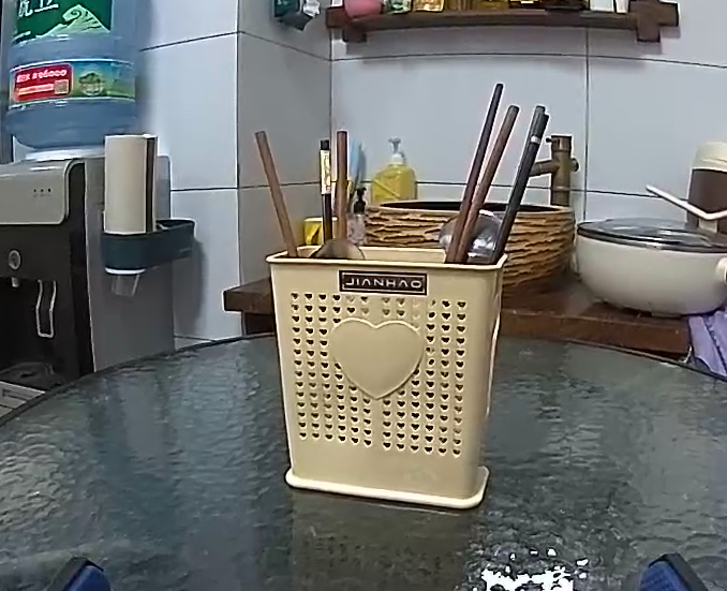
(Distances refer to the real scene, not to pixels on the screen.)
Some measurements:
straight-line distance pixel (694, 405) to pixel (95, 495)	54 centimetres.
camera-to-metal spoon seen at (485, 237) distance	44 centimetres.
